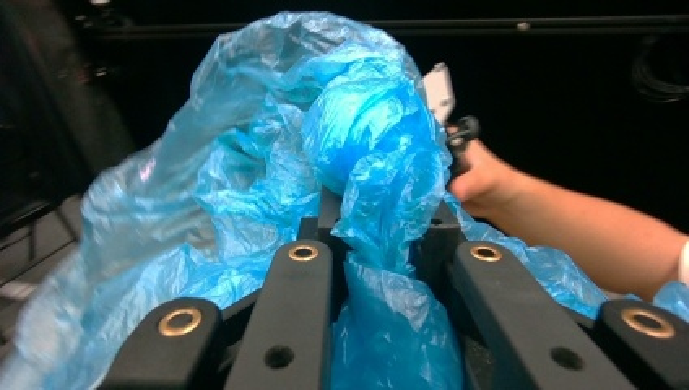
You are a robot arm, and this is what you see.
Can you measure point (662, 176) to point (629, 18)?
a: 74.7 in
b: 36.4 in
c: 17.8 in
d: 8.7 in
c
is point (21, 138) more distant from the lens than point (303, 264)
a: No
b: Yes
b
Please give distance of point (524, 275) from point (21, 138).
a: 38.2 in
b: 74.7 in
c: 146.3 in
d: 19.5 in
b
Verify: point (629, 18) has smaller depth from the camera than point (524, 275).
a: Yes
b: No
b
